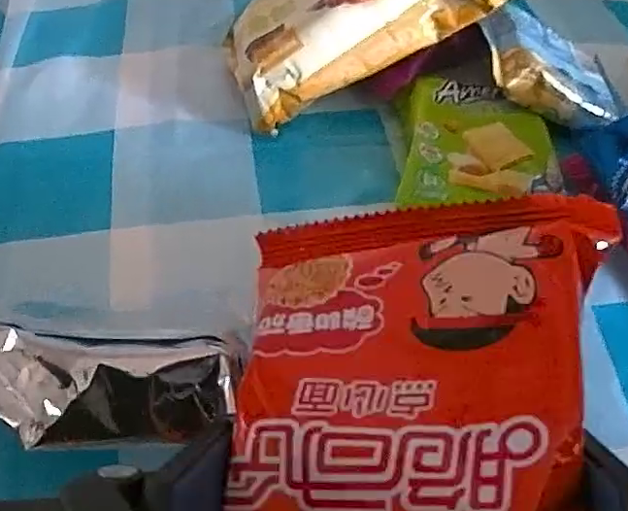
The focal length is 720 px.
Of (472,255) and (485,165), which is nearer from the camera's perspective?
(472,255)

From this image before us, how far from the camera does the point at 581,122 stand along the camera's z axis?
29.0 centimetres

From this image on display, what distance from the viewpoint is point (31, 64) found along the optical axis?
32.4cm

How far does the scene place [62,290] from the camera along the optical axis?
24.4 cm

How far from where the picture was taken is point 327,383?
0.136 metres

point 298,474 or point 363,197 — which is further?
point 363,197

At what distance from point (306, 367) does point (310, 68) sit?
6.36 inches

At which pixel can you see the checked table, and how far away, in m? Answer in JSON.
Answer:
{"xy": [97, 119], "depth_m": 0.299}

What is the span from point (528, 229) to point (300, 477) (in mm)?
67

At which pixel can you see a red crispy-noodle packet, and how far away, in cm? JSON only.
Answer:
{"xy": [418, 350], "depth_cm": 13.4}

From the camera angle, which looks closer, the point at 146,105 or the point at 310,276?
the point at 310,276

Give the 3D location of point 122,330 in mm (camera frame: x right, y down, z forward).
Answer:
(-64, 25, 236)

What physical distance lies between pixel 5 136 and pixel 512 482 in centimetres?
25.9

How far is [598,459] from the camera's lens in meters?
0.110

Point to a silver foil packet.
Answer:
[69, 379]

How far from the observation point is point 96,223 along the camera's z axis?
0.263 m

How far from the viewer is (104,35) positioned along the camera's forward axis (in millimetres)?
340

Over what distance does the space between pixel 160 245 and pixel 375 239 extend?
124 millimetres

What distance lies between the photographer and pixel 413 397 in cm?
12.8

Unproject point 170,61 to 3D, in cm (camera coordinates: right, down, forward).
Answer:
(-6.8, -9.0, 32.6)
